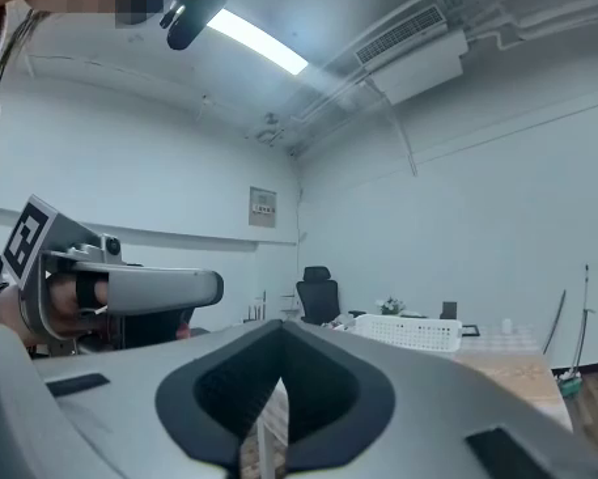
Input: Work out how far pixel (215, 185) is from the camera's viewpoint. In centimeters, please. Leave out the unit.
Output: 216.5
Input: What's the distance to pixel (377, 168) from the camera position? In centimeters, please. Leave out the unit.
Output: 211.0
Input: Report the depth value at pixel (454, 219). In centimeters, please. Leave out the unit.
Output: 153.9
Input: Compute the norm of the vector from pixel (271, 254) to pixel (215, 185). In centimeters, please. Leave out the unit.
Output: 116.4
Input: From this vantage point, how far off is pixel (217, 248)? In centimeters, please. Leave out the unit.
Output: 222.1
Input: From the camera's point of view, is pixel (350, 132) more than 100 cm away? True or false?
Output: True.
